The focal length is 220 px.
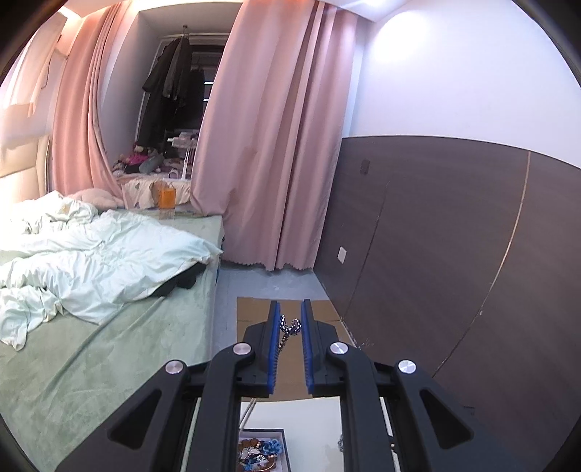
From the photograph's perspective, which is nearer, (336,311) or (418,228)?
(418,228)

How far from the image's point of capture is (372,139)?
1.250m

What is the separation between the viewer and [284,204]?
163.9 cm

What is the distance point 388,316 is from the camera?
1002 mm

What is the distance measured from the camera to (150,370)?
0.414 m

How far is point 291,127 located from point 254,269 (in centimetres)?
118.2

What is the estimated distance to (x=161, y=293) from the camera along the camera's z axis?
67.2 centimetres

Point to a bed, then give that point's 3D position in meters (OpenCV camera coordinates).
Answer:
[109, 327], at (-0.546, 0.236, 0.471)

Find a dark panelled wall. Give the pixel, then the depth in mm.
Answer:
(453, 236), 685 mm

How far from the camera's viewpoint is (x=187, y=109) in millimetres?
1956

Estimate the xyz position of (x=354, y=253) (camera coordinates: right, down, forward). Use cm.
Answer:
(40.4, 3.5, 139.4)

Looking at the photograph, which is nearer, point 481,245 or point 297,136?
point 481,245

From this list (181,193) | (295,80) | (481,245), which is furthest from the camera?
(181,193)

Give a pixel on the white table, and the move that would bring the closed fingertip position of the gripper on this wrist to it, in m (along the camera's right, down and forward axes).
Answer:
[312,428], offset (0.048, 0.364, 0.243)

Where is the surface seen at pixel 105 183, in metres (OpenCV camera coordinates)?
(-1.488, -0.518, 1.267)

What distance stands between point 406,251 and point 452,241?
27.0cm

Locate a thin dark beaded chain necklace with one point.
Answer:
(288,328)

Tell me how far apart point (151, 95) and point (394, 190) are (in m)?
2.089

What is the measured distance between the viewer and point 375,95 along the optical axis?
3.994ft

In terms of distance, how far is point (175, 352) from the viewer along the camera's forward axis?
1.624 feet

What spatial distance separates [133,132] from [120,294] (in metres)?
2.209
